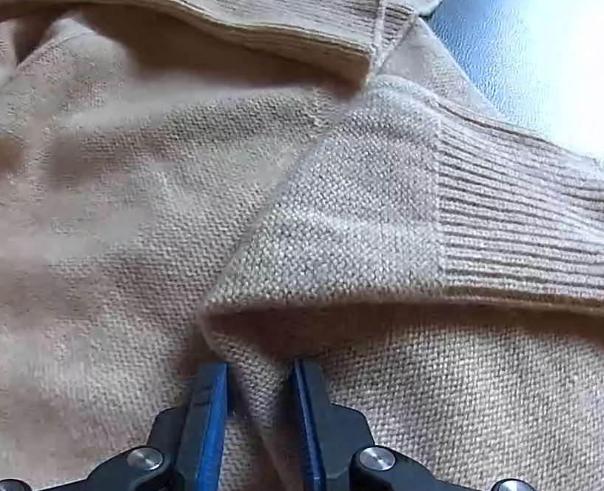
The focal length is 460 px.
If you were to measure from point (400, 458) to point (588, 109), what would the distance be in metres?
0.220

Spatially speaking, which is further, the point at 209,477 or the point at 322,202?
the point at 322,202

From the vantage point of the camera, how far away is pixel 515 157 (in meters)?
0.162

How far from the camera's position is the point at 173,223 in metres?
0.146

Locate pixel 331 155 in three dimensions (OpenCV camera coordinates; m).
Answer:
(0.010, -0.030, 0.151)

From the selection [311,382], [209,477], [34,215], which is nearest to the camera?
[209,477]

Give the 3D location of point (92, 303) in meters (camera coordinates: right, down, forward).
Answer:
(-0.066, 0.018, 0.132)

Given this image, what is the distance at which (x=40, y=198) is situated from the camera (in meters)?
0.158

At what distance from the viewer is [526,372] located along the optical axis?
0.120m

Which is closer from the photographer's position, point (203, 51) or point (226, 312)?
point (226, 312)

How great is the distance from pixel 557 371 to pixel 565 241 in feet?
0.143

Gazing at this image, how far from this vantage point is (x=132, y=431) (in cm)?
11.1

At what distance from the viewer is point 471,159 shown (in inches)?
6.09

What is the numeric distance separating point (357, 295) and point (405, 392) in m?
0.030

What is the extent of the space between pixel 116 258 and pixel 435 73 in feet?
0.531

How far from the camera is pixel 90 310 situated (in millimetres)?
131

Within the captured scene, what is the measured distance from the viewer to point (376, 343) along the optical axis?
4.76 inches

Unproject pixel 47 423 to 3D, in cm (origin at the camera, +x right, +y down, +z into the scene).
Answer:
(-7.3, 5.3, 11.1)

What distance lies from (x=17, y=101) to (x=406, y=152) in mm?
171

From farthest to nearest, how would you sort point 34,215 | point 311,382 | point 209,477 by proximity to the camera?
point 34,215
point 311,382
point 209,477

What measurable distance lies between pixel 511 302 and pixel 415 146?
2.50 inches

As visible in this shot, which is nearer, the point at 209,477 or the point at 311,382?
the point at 209,477

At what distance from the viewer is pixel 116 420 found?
0.113 metres
